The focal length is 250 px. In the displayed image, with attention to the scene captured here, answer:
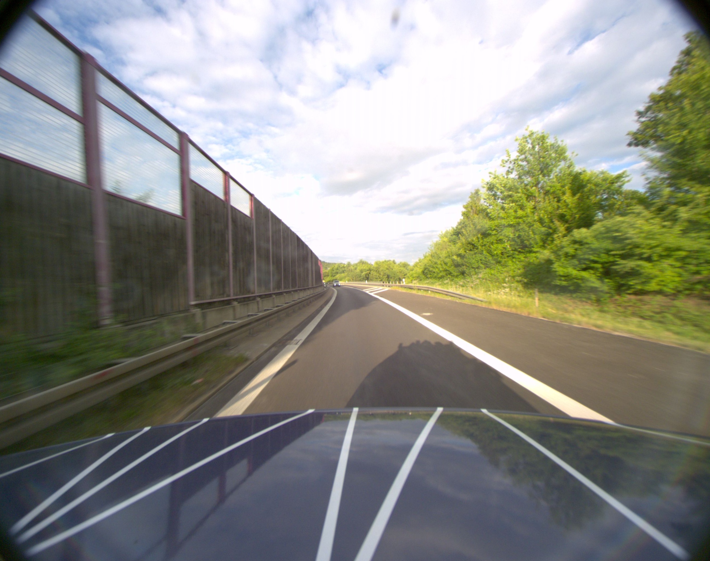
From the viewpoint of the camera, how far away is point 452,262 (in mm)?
24353

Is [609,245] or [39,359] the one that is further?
[609,245]

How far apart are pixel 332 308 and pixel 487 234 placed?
1424 centimetres

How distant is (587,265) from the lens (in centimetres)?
962

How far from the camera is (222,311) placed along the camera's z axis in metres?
7.41

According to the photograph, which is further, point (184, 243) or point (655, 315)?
point (655, 315)

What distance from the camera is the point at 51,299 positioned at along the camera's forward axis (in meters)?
3.23

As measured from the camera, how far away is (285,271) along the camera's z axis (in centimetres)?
1447

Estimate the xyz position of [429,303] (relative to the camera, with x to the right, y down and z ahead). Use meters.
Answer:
(4.59, 1.26, 15.74)

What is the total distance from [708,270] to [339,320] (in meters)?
12.0

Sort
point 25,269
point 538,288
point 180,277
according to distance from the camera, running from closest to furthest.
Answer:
1. point 25,269
2. point 180,277
3. point 538,288

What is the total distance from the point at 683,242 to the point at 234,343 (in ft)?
43.7

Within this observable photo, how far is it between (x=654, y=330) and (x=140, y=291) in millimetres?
12195

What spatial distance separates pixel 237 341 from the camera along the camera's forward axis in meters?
5.27

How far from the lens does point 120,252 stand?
4.20 m

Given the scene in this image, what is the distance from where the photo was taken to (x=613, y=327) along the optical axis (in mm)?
7241

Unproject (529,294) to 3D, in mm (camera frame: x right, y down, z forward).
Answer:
(9255, 595, 13293)

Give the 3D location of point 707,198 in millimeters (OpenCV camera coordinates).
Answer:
(12248, -2965, 8688)

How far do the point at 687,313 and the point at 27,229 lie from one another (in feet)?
45.7

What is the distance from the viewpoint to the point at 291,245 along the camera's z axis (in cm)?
1593

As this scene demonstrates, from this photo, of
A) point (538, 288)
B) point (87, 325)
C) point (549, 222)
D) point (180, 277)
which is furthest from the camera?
point (549, 222)

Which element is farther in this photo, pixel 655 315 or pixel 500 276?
pixel 500 276

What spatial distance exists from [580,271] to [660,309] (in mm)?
2776
